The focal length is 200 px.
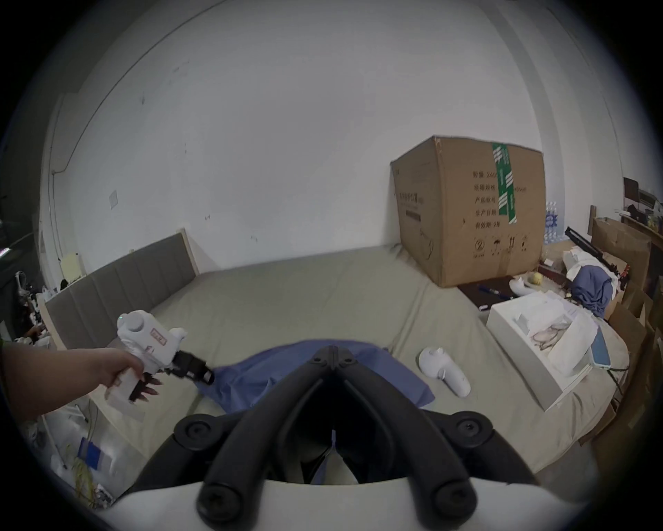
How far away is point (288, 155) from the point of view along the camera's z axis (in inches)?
40.50

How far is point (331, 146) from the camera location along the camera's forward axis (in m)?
0.997

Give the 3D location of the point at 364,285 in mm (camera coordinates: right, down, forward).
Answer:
(124, 73, 722)

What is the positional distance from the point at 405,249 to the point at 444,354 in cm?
78.8

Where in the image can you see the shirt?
(275, 366)

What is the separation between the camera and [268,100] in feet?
2.932

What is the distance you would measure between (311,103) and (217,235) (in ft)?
3.501

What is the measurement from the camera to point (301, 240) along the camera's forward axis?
3.975 feet

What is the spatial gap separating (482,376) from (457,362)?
0.067 meters

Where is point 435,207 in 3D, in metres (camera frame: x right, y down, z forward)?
(0.336, -0.186, 0.560)

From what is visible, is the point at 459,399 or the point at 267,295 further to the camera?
the point at 267,295

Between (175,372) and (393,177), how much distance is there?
1.255 metres

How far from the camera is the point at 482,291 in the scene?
1.695ft

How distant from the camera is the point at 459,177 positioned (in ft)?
1.534

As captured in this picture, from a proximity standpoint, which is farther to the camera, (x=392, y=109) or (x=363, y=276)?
(x=392, y=109)

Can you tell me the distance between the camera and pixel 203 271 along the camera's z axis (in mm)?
1345

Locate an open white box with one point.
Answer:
(538, 341)

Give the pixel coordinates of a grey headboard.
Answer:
(118, 298)

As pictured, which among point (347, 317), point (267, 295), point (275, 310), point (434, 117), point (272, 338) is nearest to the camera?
point (272, 338)

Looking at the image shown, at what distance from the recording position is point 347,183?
107.2 centimetres
